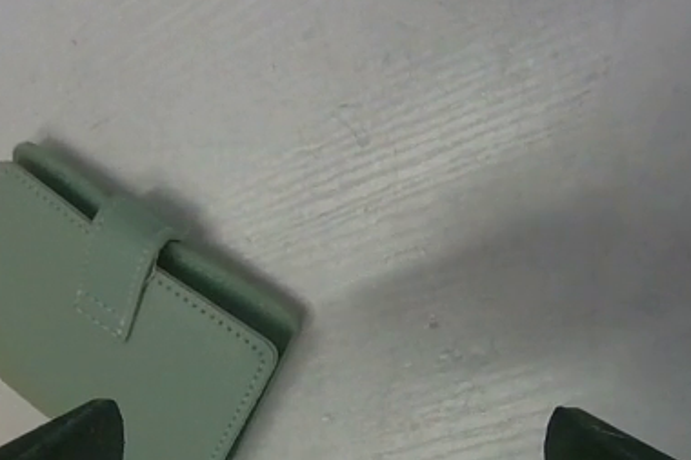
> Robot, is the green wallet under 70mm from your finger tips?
Nope.
